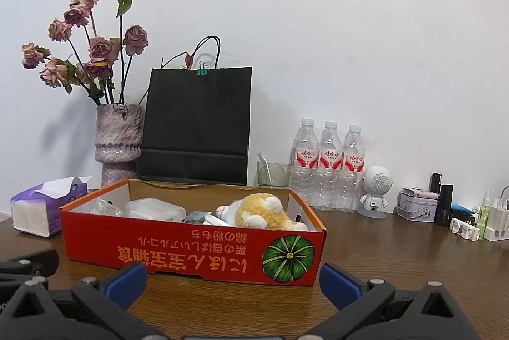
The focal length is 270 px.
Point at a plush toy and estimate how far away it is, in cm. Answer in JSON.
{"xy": [257, 210], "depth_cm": 31.3}
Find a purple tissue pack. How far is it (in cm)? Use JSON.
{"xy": [35, 207], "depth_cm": 34.7}
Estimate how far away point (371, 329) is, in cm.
5.6
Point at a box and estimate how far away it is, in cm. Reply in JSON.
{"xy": [210, 252], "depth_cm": 28.9}
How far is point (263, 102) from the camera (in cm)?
66.3
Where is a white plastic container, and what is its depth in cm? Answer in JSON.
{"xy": [144, 208], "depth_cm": 39.4}
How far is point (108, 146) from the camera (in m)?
0.600
